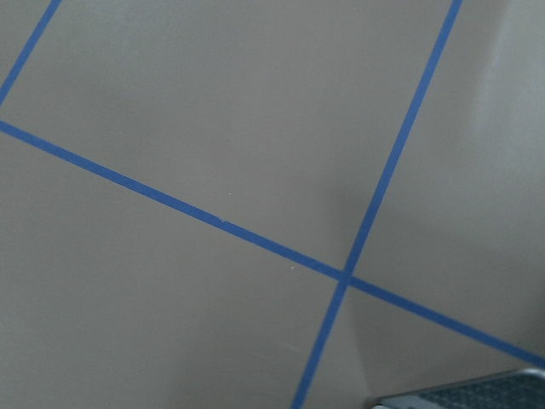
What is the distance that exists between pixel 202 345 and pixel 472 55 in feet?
1.353

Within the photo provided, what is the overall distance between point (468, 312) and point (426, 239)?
0.264 ft

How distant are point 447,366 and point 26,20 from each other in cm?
56.5

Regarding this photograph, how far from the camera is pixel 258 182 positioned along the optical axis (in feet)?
1.325

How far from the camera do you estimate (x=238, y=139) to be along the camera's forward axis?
0.410 meters

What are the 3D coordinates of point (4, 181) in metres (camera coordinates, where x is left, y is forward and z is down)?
(0.273, 0.402, -0.026)

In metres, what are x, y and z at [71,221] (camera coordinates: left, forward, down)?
(0.201, 0.397, 0.016)

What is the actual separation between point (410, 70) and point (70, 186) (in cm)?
37.6

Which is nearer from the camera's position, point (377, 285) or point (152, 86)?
point (377, 285)

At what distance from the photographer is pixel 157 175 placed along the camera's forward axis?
0.404 meters

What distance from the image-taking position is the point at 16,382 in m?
0.375

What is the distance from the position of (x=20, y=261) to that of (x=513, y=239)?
492 millimetres

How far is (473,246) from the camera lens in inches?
15.59

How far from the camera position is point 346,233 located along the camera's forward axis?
0.397 metres

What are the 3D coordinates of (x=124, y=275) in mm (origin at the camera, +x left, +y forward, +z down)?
(146, 390, 68)

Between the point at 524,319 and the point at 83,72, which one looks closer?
the point at 524,319

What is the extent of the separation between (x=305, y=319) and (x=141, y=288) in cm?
16.3

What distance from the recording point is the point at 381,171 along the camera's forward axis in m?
0.406

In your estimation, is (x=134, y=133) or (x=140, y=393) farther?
(x=134, y=133)

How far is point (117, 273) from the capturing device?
0.390 m

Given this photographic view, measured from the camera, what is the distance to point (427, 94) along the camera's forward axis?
1.373 feet
